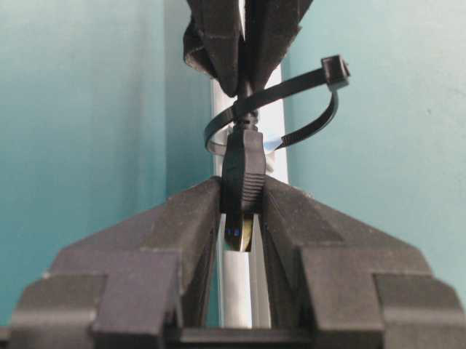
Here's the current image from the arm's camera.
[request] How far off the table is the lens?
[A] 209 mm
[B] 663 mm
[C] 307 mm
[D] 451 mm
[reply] [A] 209 mm
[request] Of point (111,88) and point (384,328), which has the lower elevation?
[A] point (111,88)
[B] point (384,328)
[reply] [A] point (111,88)
